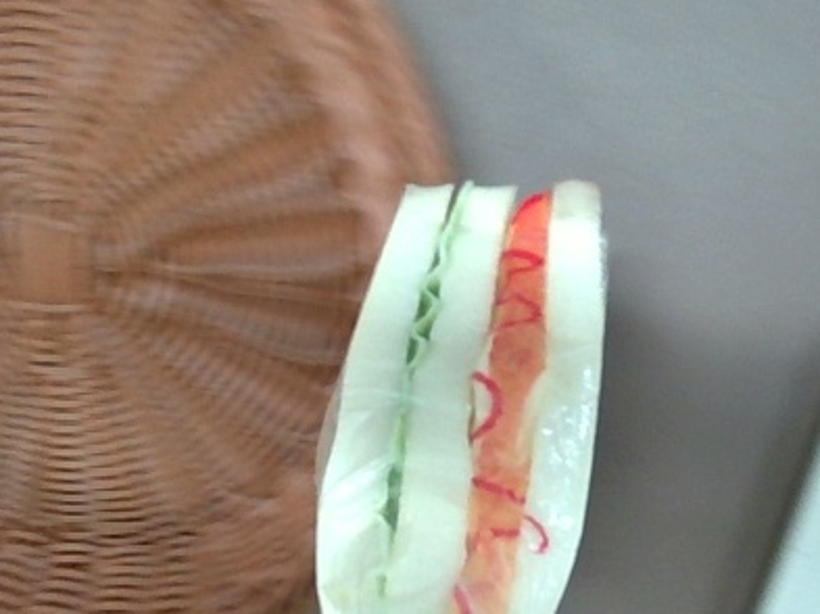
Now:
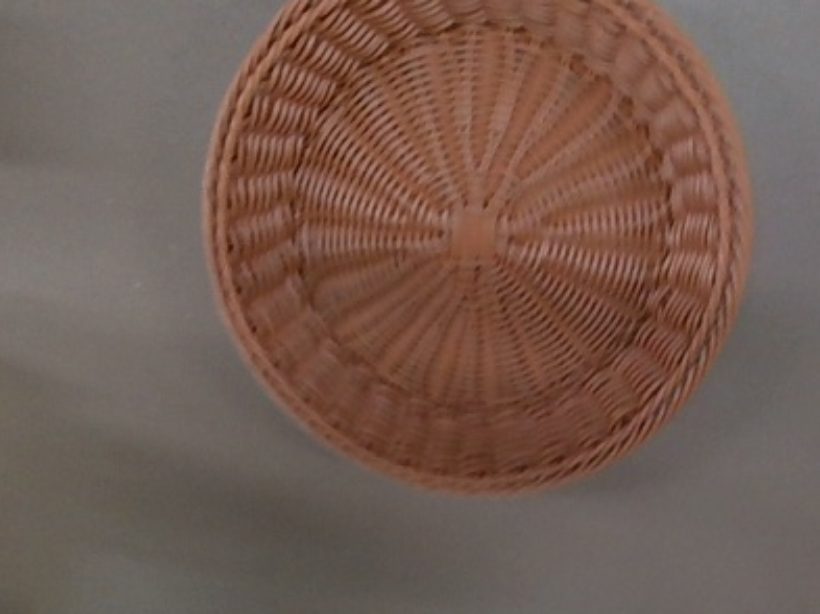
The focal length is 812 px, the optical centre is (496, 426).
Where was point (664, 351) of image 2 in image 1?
hidden
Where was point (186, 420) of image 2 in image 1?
out of view
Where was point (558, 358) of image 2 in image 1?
[191, 475]
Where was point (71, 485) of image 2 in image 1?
out of view
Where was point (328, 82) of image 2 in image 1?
out of view
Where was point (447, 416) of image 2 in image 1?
[13, 548]
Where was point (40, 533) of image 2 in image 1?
out of view
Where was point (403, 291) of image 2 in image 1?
out of view
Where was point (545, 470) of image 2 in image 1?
out of view
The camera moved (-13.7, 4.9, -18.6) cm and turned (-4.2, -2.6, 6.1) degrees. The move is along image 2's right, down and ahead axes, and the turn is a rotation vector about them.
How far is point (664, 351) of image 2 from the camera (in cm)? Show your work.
Match in image 1: hidden, so can't triangulate
Depth by eye ≈ 45.9 cm
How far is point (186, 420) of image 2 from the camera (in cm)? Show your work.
Match in image 1: out of view, so can't triangulate
Depth by eye ≈ 54.6 cm
